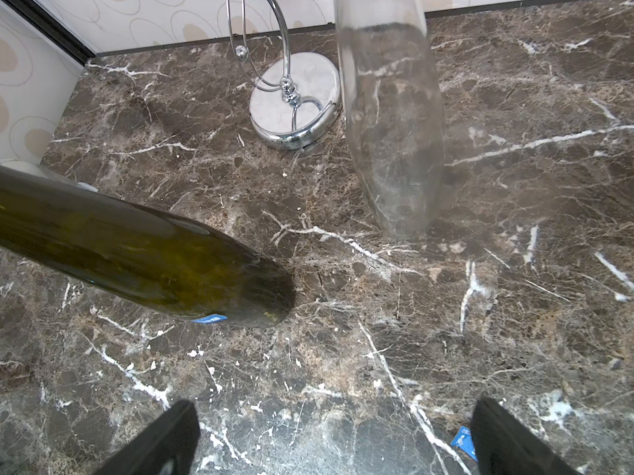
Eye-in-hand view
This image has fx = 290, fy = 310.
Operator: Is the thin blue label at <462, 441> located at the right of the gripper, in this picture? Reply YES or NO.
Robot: YES
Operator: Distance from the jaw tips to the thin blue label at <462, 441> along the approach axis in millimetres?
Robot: I'd say 106 millimetres.
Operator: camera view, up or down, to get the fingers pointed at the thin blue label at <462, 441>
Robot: Direction: down.
